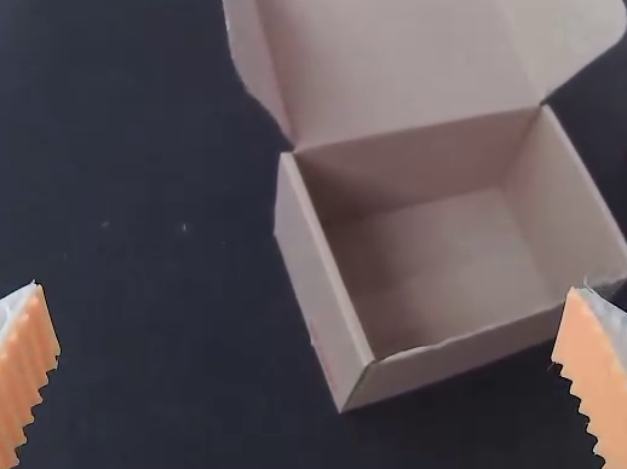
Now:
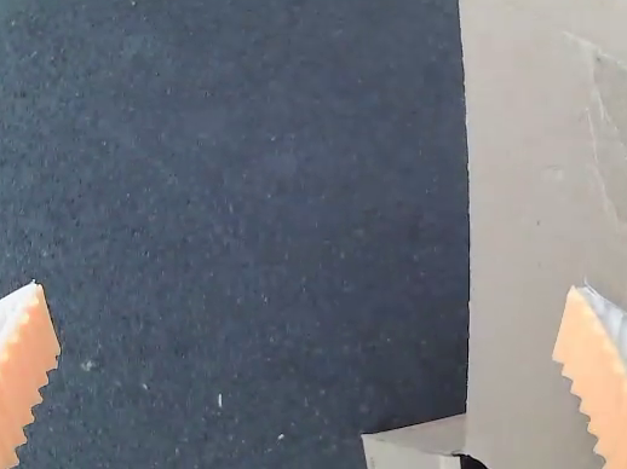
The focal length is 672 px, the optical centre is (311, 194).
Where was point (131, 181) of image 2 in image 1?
[119, 135]
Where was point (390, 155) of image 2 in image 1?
hidden
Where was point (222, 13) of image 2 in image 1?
[156, 52]
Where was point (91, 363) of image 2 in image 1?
[107, 224]
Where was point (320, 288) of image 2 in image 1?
[232, 165]
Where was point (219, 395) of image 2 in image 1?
[183, 227]
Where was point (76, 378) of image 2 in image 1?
[99, 234]
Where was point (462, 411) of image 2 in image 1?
[336, 218]
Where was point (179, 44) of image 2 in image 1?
[136, 70]
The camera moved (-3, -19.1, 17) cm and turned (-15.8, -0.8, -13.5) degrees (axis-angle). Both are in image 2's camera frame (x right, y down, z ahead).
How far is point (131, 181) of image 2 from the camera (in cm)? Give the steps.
Match in image 1: (119, 135)
Lens distortion: too large to triangulate
Depth ≈ 26.2 cm
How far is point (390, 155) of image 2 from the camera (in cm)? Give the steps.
Match in image 1: hidden, so can't triangulate
Depth ≈ 28.6 cm
